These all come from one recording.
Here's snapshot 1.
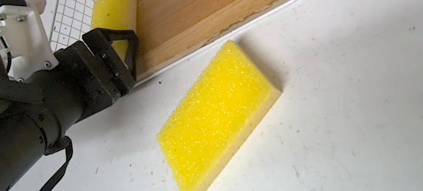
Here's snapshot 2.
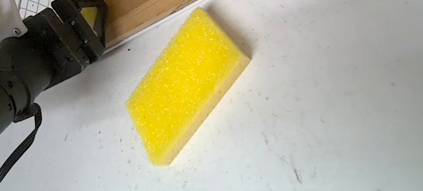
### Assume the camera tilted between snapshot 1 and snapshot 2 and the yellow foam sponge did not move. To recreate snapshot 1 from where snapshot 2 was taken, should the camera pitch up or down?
Up

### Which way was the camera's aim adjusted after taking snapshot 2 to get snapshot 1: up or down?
Up

